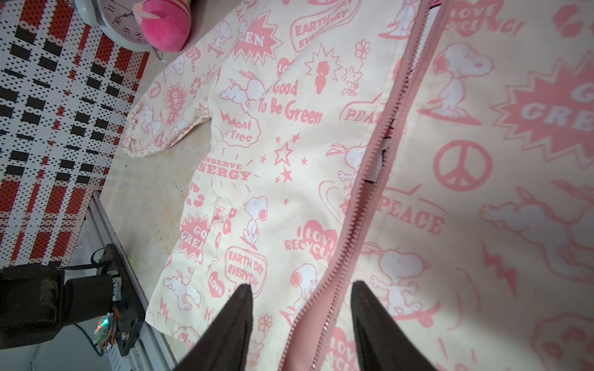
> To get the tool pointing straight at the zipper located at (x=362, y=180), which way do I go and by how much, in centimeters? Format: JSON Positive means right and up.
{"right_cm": 4.8, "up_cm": 1.8}
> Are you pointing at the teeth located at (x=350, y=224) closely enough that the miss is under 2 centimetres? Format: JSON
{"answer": false}
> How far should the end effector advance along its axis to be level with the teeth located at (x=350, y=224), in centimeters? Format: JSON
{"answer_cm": 6.9}
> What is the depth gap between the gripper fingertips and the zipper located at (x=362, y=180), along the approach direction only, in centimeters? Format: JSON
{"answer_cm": 8.1}
